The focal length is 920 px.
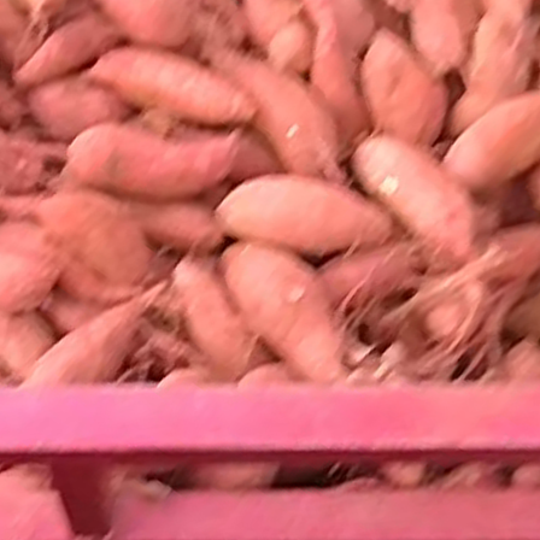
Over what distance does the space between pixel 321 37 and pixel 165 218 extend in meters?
0.193

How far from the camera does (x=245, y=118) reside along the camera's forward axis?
0.713 meters

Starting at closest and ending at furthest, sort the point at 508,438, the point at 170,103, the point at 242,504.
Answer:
the point at 508,438
the point at 242,504
the point at 170,103

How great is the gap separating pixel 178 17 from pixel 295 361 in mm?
290

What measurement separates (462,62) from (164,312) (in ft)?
1.013

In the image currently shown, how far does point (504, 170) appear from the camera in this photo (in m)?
0.714

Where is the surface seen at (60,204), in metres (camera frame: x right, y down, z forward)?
(-0.150, -0.047, 0.652)

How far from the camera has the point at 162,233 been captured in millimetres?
689

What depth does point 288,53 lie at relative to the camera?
0.740 m

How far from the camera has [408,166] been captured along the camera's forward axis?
2.314ft

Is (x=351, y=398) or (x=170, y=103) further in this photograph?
(x=170, y=103)

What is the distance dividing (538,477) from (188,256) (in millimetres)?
293

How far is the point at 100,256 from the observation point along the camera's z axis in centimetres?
66.1

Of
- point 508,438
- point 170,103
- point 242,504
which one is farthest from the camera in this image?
point 170,103

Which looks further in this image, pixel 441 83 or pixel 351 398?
pixel 441 83

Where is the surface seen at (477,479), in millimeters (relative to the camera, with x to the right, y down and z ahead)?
(148, 150, 672)

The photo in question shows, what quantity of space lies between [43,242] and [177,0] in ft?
0.717

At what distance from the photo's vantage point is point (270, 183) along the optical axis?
0.700 m

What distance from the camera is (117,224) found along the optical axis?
2.160 ft

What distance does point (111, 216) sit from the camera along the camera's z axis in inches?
25.82

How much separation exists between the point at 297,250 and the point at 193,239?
0.261ft

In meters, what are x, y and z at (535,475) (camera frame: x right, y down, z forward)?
(0.184, 0.143, 0.659)
